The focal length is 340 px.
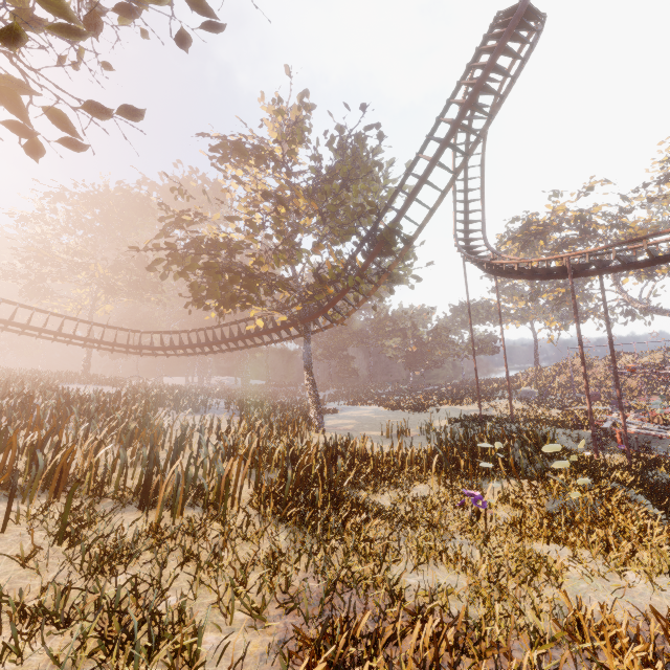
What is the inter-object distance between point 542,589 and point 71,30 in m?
9.89

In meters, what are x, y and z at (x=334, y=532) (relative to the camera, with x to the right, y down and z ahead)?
(-0.01, 3.83, 6.51)

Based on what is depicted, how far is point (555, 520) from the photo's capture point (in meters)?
7.81

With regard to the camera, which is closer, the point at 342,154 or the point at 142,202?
the point at 342,154

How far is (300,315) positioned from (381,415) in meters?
13.8

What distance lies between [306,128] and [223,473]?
16.2m

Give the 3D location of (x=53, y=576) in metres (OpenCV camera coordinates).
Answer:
(-3.48, 2.99, 4.15)

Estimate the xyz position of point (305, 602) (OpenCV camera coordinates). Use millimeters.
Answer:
(-335, 3005, 3764)

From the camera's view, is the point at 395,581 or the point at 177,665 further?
the point at 395,581

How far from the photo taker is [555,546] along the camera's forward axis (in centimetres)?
671

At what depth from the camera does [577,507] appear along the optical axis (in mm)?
8539

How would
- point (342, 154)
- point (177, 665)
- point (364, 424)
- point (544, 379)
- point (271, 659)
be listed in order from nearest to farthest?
point (177, 665), point (271, 659), point (342, 154), point (364, 424), point (544, 379)

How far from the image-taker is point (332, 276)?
16.8 meters

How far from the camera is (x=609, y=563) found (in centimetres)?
595

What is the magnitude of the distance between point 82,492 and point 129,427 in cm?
414

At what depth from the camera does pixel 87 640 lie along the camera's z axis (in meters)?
3.03

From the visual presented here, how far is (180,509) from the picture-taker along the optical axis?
20.4ft

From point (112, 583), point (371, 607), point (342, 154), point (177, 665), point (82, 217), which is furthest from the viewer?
point (82, 217)

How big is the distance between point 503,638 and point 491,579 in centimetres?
155

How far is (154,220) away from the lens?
158 ft

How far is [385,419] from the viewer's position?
1083 inches

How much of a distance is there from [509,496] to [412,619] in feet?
24.2

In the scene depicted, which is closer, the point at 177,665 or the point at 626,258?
the point at 177,665
